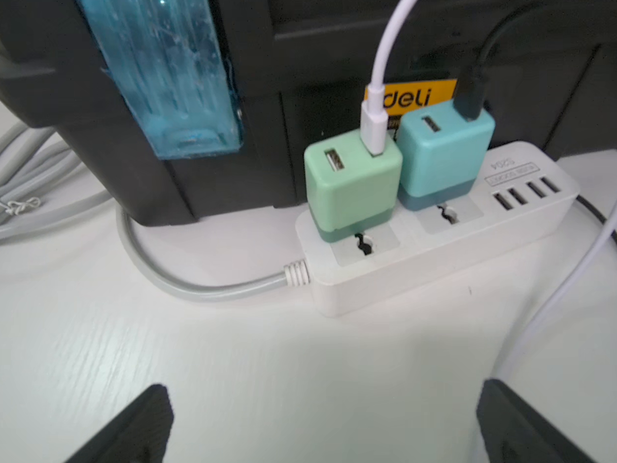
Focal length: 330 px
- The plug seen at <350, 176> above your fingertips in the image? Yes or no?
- Yes.
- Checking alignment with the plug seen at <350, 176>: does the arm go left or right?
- Right.
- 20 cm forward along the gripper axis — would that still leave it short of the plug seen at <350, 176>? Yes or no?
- No.
